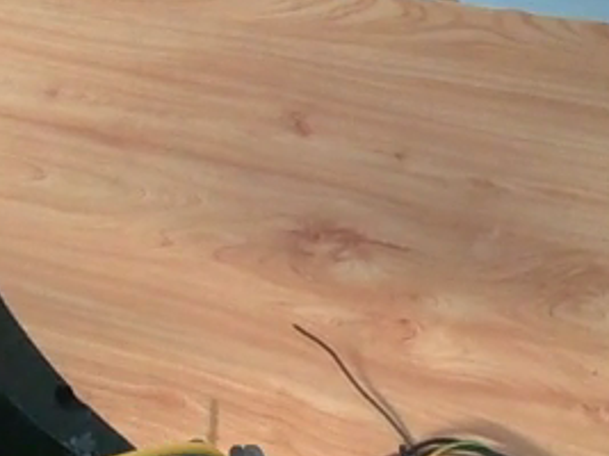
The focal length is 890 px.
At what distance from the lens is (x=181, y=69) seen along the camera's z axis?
513 mm

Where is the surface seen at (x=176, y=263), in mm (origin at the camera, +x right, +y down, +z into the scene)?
(-67, 19, 463)

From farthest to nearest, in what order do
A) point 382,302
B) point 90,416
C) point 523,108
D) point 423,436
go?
point 523,108
point 382,302
point 423,436
point 90,416

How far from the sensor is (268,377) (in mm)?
430

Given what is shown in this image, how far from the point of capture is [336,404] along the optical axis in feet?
1.376

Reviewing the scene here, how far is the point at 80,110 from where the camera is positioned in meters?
0.513

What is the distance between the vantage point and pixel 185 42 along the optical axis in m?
0.520

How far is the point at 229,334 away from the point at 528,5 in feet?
0.771

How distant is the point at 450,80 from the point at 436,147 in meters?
0.039

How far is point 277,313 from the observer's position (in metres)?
0.443

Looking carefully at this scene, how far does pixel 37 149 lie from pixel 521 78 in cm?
26.6

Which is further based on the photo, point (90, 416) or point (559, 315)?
point (559, 315)

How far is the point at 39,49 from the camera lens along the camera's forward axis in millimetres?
536

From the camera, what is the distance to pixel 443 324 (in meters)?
0.428

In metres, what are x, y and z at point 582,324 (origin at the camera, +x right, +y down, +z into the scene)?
(0.128, 0.046, 0.418)

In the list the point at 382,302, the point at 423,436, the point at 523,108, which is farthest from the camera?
the point at 523,108

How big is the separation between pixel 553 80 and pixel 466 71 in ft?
0.142

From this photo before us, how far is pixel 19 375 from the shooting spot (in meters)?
0.182

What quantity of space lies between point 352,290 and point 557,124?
0.433 feet

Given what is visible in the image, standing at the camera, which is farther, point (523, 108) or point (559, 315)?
point (523, 108)

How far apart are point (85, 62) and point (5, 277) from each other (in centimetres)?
13.7

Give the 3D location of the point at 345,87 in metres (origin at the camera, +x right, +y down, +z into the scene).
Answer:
(0.021, -0.073, 0.491)

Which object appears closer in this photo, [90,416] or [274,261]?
[90,416]
